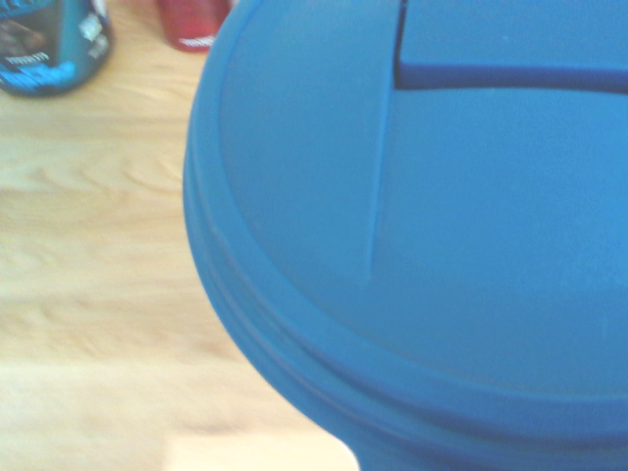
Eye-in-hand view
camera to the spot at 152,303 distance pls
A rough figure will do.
about 45cm

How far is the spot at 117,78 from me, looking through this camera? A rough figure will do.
about 56cm

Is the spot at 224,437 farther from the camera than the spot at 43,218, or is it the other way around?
the spot at 43,218

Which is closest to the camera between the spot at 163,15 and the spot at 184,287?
the spot at 184,287

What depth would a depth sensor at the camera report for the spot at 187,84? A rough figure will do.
about 55cm

